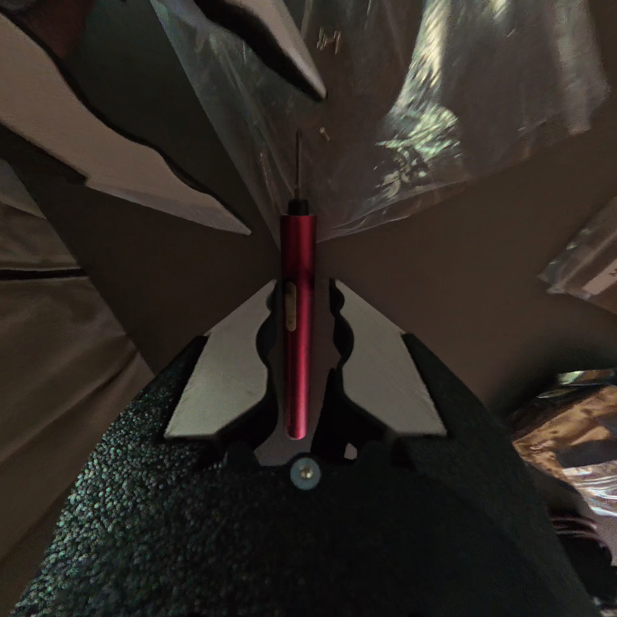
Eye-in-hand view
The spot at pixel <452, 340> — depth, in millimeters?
Approx. 154 mm.
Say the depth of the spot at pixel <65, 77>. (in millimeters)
Approx. 75 mm.
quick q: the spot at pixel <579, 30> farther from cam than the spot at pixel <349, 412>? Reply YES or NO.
YES.
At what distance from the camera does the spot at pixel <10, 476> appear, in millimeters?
Approx. 152 mm.
